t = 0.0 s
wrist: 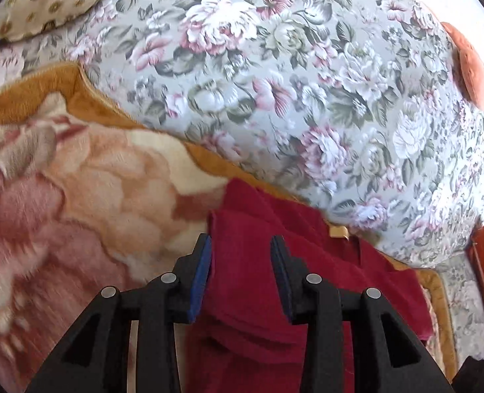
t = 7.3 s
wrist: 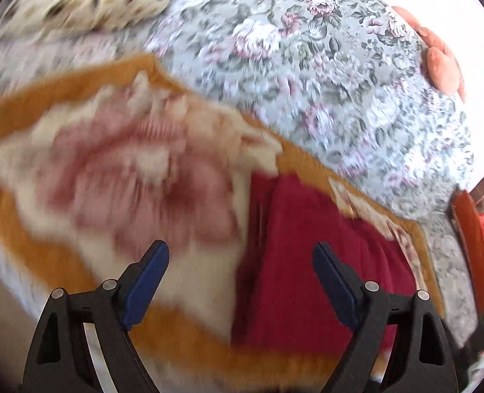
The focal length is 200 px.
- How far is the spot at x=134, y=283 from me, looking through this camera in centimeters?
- approximately 7.1 cm
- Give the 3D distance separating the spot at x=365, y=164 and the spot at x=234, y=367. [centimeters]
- approximately 54.7 cm
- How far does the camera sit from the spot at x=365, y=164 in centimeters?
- approximately 48.3 cm
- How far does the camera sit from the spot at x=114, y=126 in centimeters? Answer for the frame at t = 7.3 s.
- approximately 24.1 cm
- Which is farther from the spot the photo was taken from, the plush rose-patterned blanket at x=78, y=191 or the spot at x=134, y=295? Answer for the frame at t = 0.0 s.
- the plush rose-patterned blanket at x=78, y=191
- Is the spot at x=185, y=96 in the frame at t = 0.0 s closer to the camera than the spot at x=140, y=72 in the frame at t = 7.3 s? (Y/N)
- Y
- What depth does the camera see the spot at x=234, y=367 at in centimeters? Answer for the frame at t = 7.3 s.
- approximately 14.2 cm
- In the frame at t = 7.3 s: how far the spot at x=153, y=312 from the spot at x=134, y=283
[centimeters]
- approximately 9.9 cm
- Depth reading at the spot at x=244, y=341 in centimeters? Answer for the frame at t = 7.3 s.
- approximately 15.8 cm
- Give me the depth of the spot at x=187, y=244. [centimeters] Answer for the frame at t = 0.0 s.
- approximately 16.6 cm
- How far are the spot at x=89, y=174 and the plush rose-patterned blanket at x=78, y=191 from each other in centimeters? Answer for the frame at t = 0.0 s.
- approximately 2.5 cm
